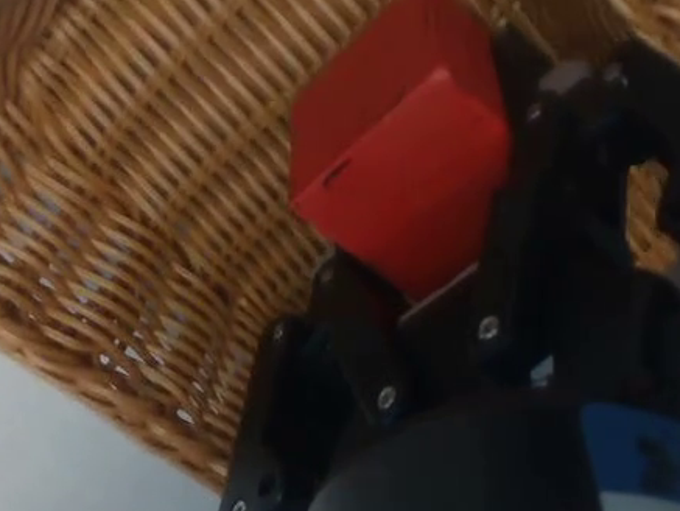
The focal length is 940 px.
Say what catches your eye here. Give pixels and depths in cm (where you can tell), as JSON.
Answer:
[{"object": "cube", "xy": [397, 161]}, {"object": "basket", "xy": [19, 190], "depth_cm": 26.4}]

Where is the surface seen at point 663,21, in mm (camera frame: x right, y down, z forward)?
(72, -52, 215)

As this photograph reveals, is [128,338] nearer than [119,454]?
Yes

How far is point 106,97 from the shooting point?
268 mm

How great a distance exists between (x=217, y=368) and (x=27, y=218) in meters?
0.074

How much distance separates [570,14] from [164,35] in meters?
0.108

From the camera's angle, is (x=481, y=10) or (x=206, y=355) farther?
(x=206, y=355)

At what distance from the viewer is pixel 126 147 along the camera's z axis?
277 mm

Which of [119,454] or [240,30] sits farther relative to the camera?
[119,454]

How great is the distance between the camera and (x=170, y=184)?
0.284m

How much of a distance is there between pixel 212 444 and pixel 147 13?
12.6cm

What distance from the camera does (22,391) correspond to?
34.5 centimetres

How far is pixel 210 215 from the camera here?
0.956 ft

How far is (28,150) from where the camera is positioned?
26.7cm

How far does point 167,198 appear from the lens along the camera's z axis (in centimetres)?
28.7

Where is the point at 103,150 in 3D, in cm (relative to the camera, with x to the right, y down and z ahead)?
(-6.9, -3.0, 27.5)

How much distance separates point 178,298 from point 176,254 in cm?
1.4

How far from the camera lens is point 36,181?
26.8 centimetres
